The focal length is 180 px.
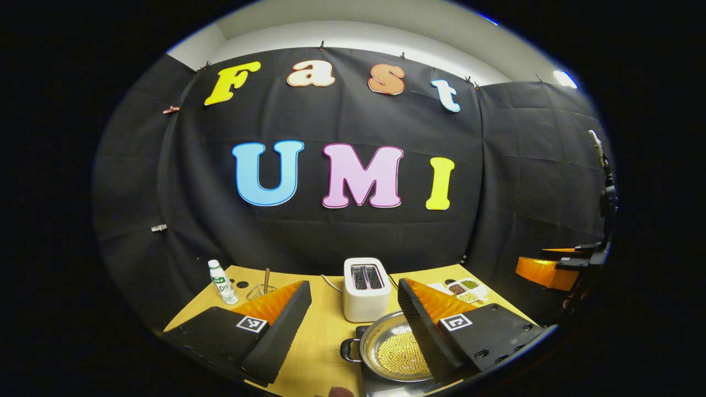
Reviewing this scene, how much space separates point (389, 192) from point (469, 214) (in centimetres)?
52.8

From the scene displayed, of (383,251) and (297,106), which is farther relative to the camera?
(383,251)

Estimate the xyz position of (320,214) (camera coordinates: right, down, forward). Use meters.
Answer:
(-0.158, 0.061, 0.763)

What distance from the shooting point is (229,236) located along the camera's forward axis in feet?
2.206

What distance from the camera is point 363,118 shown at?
0.699 m

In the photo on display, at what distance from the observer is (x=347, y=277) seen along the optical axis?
464 mm

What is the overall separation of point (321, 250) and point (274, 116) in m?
0.723

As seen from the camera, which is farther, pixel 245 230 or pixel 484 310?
pixel 245 230

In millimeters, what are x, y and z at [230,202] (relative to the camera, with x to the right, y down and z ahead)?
(-575, -1, 665)

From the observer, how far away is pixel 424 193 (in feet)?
2.652

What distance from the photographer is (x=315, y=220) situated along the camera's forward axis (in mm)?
766

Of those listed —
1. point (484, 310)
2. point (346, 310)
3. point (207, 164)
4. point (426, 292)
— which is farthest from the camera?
point (207, 164)

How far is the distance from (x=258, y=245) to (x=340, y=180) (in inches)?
20.37

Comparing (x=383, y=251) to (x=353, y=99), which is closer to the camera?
(x=353, y=99)

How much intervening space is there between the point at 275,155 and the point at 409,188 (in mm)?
615

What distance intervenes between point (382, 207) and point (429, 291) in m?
0.688

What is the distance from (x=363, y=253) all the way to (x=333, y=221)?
23.5cm

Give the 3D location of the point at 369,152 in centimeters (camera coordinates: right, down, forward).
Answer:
(5.6, -24.3, 73.8)

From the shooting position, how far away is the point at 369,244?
82.7cm

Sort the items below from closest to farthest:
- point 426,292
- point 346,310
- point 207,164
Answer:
1. point 426,292
2. point 346,310
3. point 207,164

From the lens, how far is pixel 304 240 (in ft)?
2.552

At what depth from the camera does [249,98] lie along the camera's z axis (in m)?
0.583

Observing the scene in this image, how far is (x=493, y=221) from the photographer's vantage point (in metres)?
0.791
